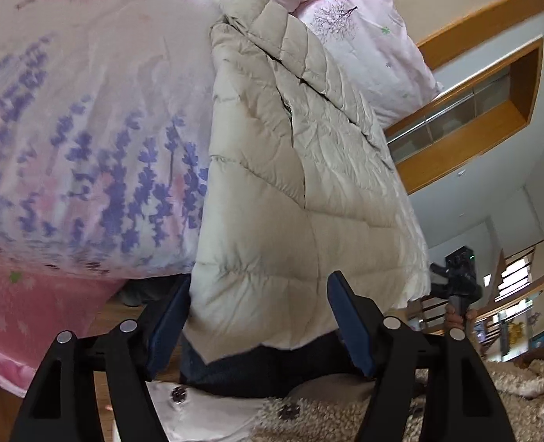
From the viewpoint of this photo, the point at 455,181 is 167.8 cm away.
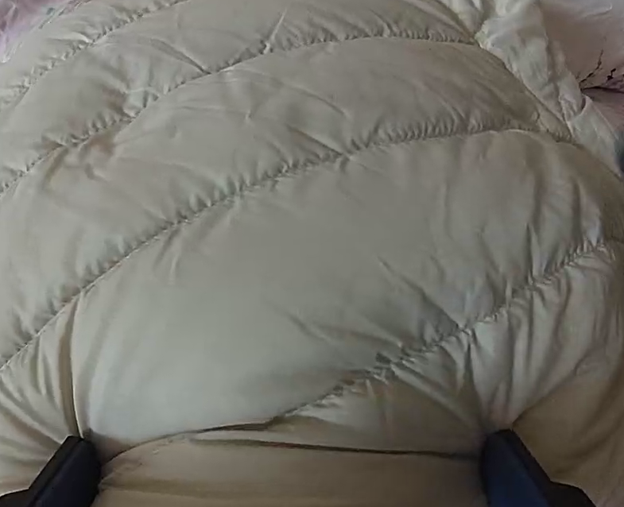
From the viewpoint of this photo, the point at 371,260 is 10.1 cm away.
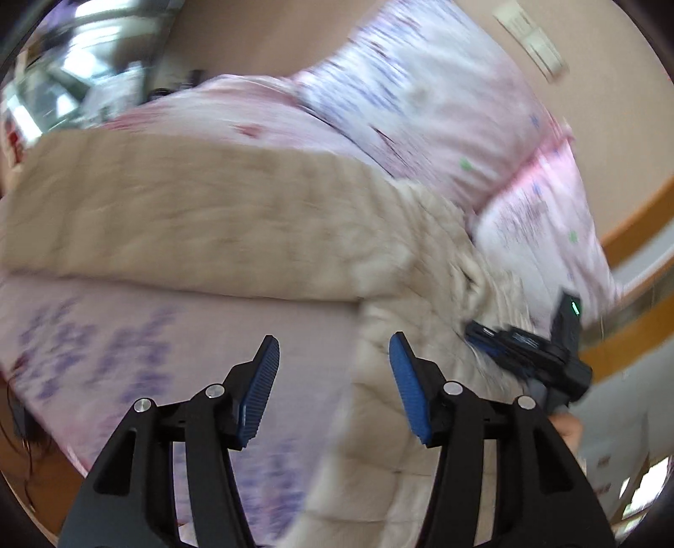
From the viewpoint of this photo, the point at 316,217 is 17.6 cm away.
